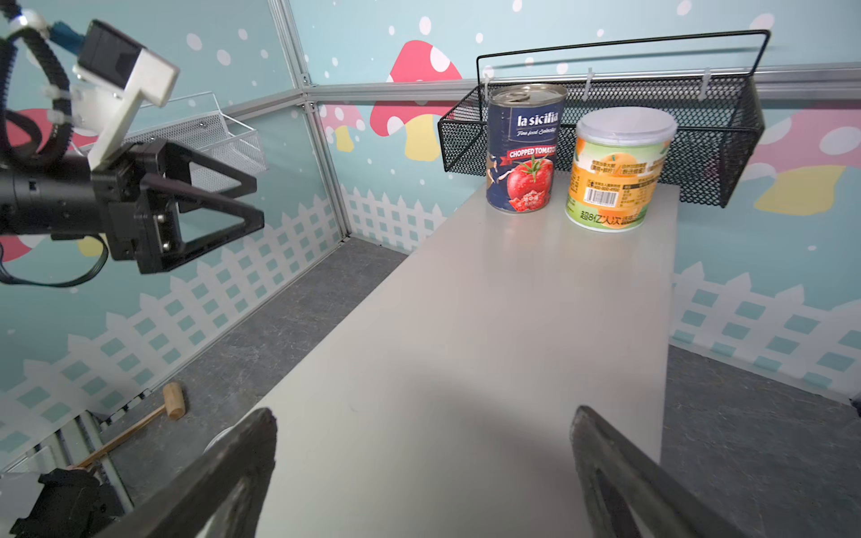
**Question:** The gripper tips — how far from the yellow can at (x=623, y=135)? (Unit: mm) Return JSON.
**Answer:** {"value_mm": 264}

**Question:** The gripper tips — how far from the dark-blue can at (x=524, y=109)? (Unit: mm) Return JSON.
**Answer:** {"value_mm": 270}

